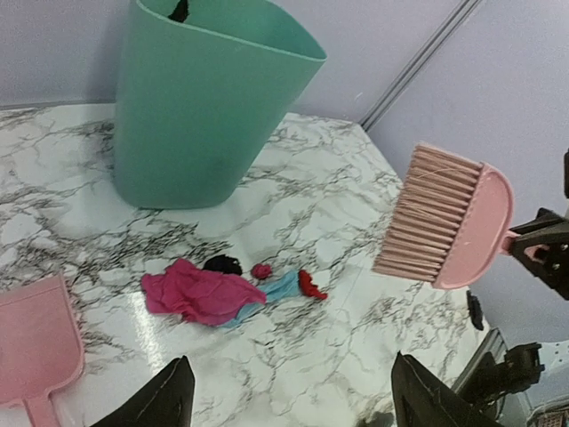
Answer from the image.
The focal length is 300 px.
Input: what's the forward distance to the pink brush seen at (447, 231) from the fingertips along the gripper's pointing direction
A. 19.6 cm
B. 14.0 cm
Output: B
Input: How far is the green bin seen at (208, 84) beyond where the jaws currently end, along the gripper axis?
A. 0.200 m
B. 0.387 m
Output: A
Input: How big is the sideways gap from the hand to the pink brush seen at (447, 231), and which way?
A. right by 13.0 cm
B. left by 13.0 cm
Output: A
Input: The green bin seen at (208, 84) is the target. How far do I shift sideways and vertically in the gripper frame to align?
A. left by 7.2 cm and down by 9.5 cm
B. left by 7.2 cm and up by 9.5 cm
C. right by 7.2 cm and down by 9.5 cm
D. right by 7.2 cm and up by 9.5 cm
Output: B
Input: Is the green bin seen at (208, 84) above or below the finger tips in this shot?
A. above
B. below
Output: A
